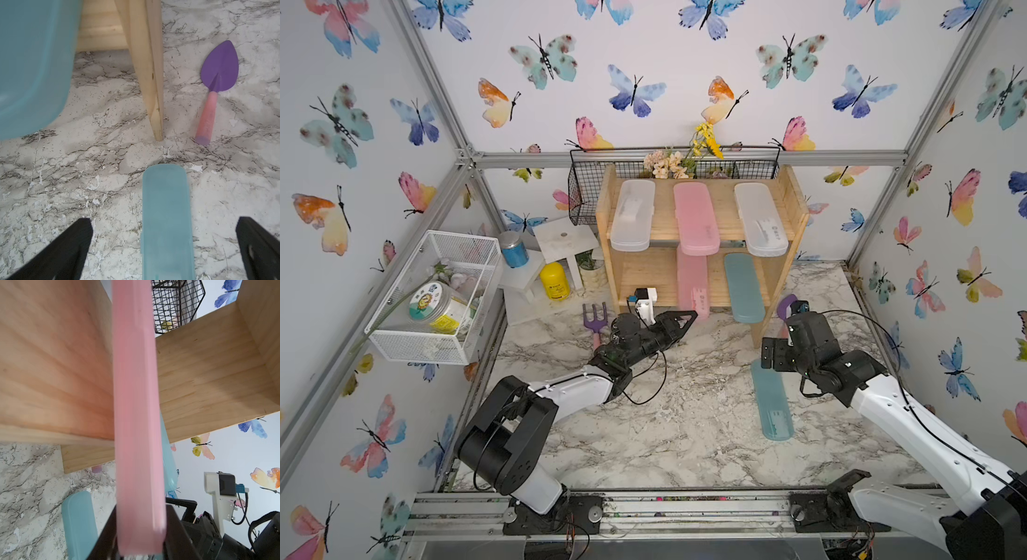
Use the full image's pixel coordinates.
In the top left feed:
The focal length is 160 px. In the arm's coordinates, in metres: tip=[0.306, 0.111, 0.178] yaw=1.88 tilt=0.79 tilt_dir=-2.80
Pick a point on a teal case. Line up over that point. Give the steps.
Teal case: at (166, 218)
Where the gripper would land: (163, 208)
Offset right in the image ≈ 0.004 m
Offset up in the image ≈ -0.014 m
Image right, in the arm's axes = (cos(yaw), sin(yaw)) = (cos(1.88), sin(1.88)) = (-0.304, 0.953)
Image up, in the arm's axes = (-sin(yaw), cos(yaw)) = (-0.953, -0.304)
Move = offset right × image right + offset up × image up = 0.004 × (-0.304, 0.953) + (-0.014) × (-0.953, -0.304) = (0.012, 0.008) m
Target = tip + move = (0.306, 0.111) + (0.012, 0.008) = (0.318, 0.119) m
Length of the move = √(0.012² + 0.008²) = 0.014 m
Lined up already (within 0.02 m)? 0.014 < 0.02, so yes
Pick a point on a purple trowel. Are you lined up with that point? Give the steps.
Purple trowel: at (220, 67)
Where the gripper would land: (163, 208)
Offset right in the image ≈ 0.115 m
Offset up in the image ≈ 0.250 m
Image right, in the arm's axes = (cos(yaw), sin(yaw)) = (cos(1.88), sin(1.88)) = (-0.304, 0.953)
Image up, in the arm's axes = (-sin(yaw), cos(yaw)) = (-0.953, -0.304)
Move = offset right × image right + offset up × image up = 0.115 × (-0.304, 0.953) + 0.250 × (-0.953, -0.304) = (-0.273, 0.034) m
Target = tip + move = (0.306, 0.111) + (-0.273, 0.034) = (0.033, 0.145) m
Length of the move = √((-0.273)² + 0.034²) = 0.275 m
Lined up (within 0.02 m)? 0.275 ≥ 0.02, so no
